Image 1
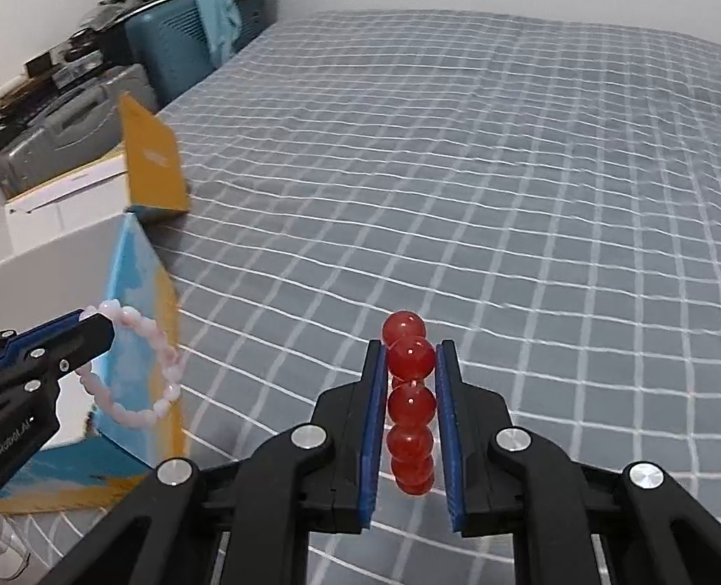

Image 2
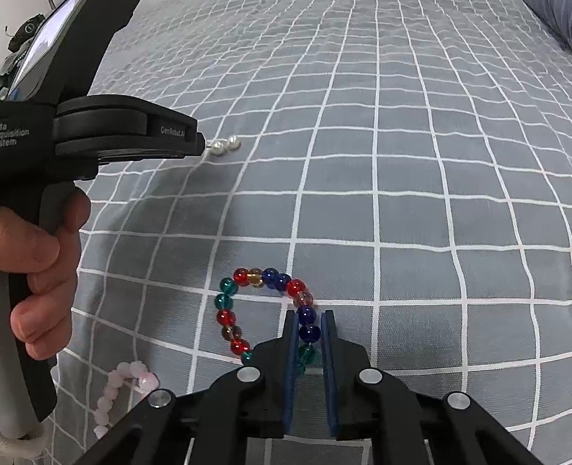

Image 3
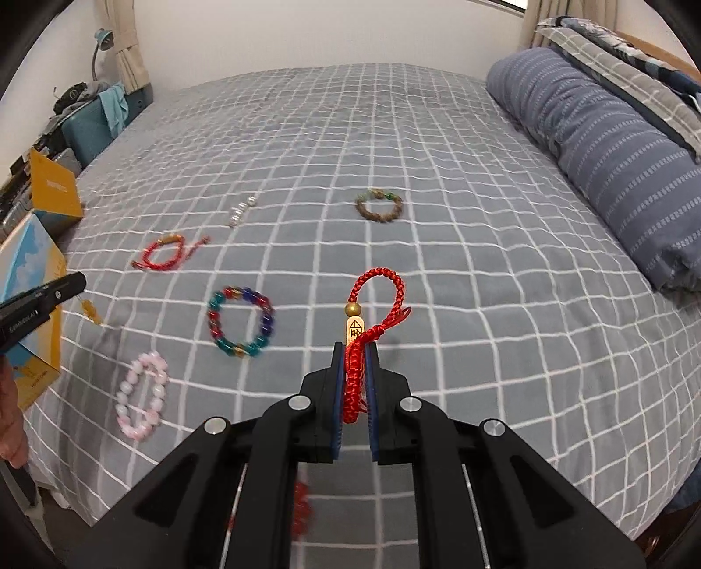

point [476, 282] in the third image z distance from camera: 0.236 m
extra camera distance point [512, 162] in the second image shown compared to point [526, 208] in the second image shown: 0.024 m
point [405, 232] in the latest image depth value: 0.276 m
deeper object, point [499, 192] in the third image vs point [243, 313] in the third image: Point [499, 192] in the third image
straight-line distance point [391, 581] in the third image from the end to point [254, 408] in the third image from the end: 0.177 m
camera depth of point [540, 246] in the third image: 0.261 m
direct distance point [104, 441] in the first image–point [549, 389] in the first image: 0.318 m
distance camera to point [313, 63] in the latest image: 0.780 m
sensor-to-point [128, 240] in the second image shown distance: 0.206 m
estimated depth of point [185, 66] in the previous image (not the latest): 0.413 m
